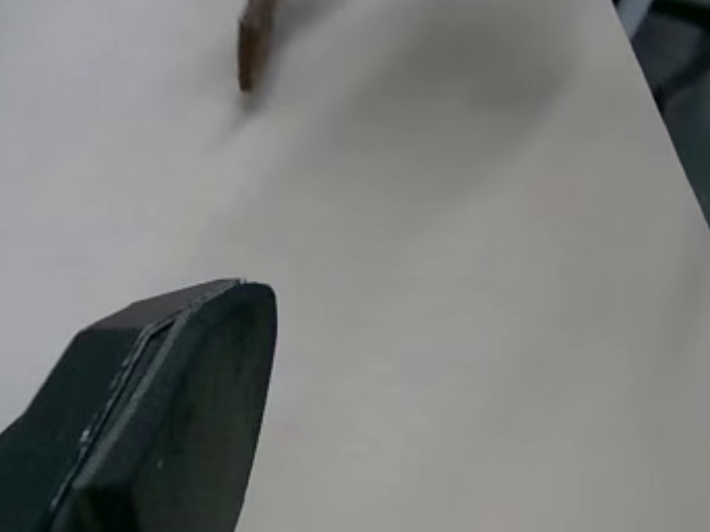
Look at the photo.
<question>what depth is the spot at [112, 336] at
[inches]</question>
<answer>3.0</answer>
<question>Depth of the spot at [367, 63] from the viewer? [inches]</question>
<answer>12.4</answer>
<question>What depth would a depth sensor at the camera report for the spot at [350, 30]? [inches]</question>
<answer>12.8</answer>
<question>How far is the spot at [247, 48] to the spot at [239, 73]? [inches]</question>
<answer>0.4</answer>
